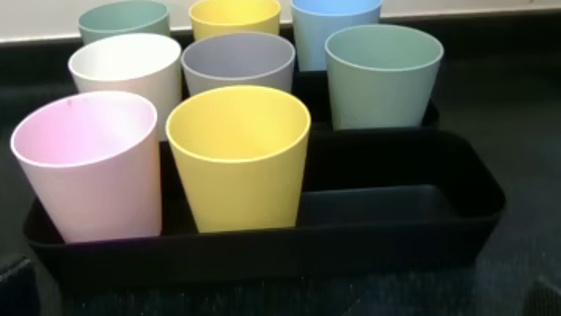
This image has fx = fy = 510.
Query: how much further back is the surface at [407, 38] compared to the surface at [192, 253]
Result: ~3.5 inches
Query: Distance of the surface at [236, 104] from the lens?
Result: ~11.4 inches
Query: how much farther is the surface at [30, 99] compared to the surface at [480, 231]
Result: ~8.0 inches
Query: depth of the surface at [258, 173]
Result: ~9.4 inches
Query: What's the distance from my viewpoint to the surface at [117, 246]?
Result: ~10.1 inches
